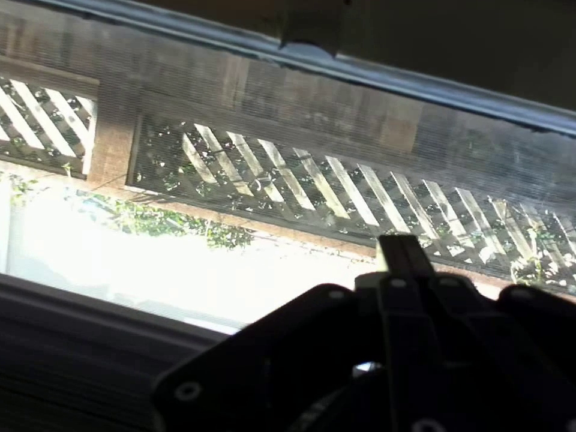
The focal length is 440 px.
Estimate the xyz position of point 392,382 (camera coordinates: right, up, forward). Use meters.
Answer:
(0.019, -0.030, 0.079)

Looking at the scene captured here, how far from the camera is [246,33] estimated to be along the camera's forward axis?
16.6cm

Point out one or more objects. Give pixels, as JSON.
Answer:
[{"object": "blinds", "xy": [36, 366]}]

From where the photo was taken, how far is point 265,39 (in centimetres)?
16.6

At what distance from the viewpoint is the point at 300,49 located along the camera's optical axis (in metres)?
0.164

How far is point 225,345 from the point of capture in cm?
10.0

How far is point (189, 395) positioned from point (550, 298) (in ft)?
0.311

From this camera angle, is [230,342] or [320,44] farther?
[320,44]

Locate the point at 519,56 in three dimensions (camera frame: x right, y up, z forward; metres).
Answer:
(0.085, 0.059, 0.157)

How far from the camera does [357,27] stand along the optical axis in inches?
6.25

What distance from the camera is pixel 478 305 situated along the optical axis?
0.112 meters

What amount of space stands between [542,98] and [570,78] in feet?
0.039

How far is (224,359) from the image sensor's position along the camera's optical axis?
95mm

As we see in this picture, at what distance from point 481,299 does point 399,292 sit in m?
0.022

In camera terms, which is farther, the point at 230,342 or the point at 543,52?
the point at 543,52

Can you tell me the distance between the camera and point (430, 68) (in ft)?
0.527

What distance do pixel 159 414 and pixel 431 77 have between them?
0.467 feet
